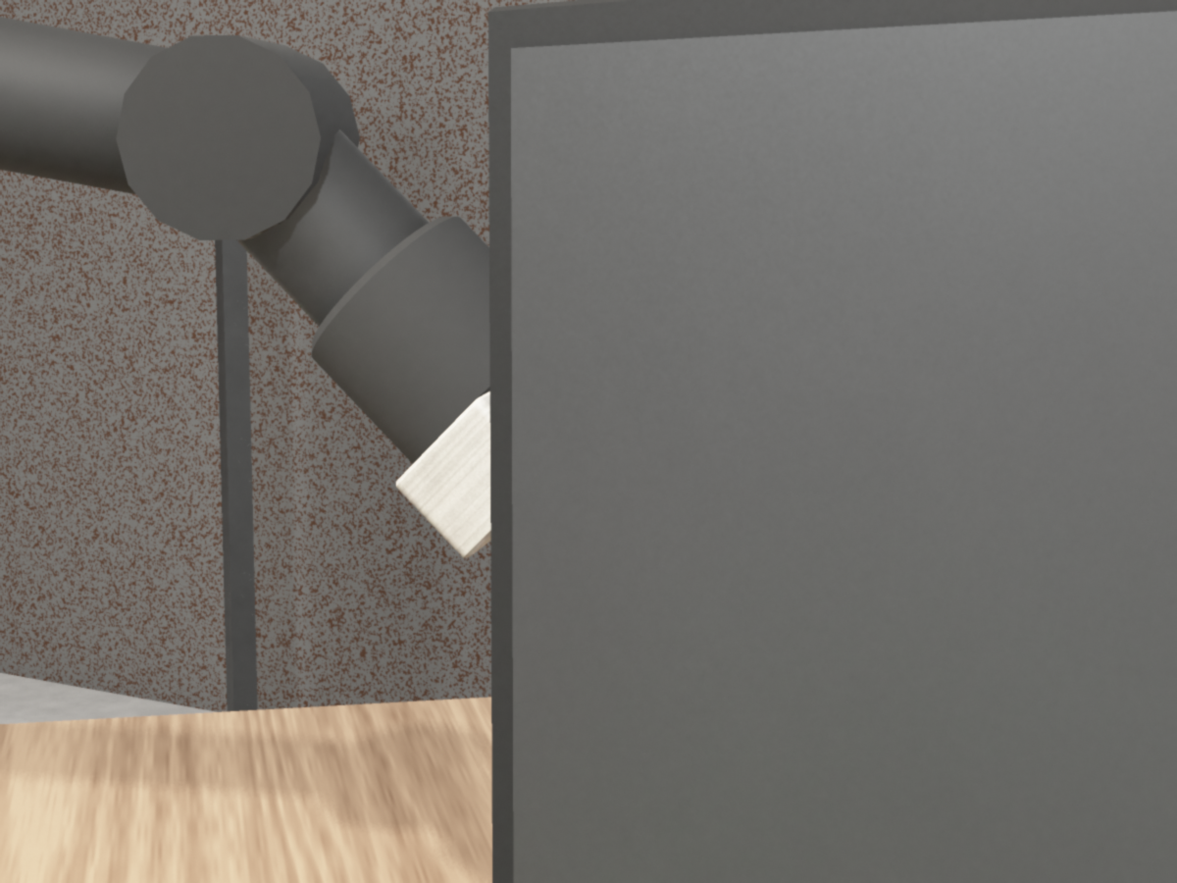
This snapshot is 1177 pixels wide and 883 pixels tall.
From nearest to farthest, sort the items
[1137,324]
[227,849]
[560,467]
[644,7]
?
[1137,324] → [644,7] → [560,467] → [227,849]

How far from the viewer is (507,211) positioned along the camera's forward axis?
1.410 feet

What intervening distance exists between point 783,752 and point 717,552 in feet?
0.132

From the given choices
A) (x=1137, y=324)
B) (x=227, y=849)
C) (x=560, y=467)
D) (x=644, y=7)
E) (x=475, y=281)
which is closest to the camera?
(x=1137, y=324)

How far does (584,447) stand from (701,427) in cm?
3.8

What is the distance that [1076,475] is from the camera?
0.314 m

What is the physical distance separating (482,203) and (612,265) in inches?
117.49

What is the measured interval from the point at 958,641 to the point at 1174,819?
0.048 m

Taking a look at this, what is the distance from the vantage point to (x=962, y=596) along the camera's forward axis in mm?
336

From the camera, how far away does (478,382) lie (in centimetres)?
65.1

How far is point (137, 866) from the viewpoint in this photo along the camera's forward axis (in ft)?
3.447

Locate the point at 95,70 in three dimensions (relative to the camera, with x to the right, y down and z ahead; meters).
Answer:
(-0.166, -0.125, 0.667)

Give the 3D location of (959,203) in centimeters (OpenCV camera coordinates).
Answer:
(6.2, -3.9, 32.8)

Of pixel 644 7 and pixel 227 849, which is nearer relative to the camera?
pixel 644 7

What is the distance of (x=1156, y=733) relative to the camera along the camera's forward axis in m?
0.307

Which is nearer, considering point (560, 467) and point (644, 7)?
point (644, 7)

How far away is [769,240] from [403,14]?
311.7 centimetres

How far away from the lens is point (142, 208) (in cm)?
372.1

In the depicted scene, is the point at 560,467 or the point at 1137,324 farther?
the point at 560,467

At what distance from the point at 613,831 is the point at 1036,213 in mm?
171

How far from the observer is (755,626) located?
37.8 cm

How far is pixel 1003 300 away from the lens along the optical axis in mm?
323

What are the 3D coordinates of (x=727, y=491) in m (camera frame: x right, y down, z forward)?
(0.027, 0.010, 0.381)
